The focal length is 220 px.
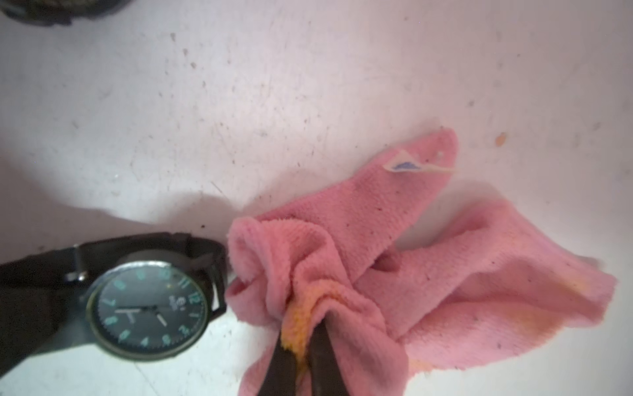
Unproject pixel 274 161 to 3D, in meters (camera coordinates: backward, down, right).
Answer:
(-0.097, -0.015, -0.014)

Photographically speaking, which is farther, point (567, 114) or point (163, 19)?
point (567, 114)

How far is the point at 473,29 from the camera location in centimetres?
10.1

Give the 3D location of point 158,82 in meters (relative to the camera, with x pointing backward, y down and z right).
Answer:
(-0.085, -0.041, -0.056)

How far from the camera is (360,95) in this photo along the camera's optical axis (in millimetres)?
98

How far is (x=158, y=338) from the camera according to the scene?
8.5cm

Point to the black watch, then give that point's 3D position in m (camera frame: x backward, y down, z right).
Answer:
[147,309], at (-0.081, 0.038, -0.058)

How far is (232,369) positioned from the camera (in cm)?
11.6

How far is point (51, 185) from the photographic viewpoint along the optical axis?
8.6 cm

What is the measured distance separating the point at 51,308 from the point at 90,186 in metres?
0.042

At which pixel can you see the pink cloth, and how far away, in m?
(427, 268), 0.104 m

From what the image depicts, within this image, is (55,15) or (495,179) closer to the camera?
(55,15)

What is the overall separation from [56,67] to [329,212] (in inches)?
4.48

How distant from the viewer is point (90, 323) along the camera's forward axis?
7.9 centimetres

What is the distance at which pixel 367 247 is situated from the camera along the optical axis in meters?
0.101

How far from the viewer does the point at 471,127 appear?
0.110m

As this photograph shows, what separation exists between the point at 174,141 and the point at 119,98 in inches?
0.91

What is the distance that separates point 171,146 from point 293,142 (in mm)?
50
